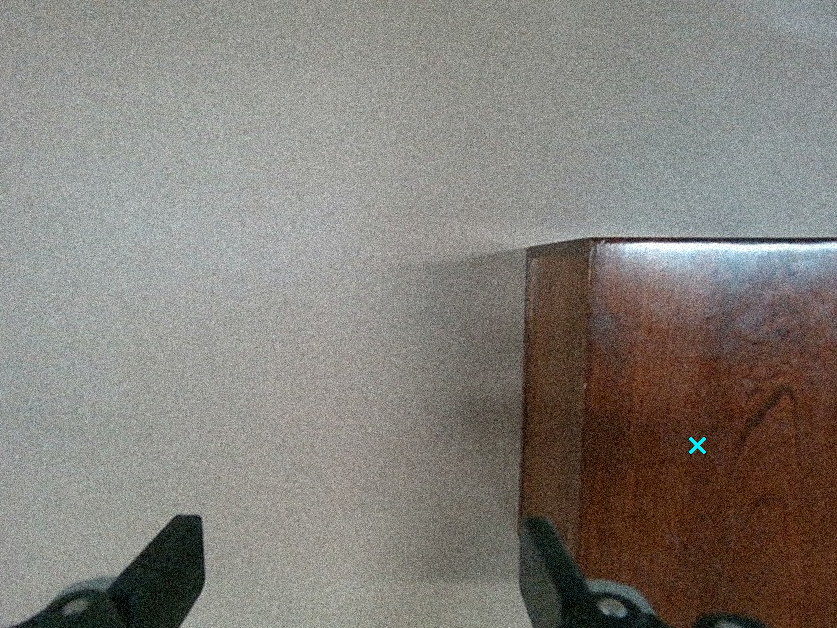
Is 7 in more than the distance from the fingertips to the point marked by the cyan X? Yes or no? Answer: No.
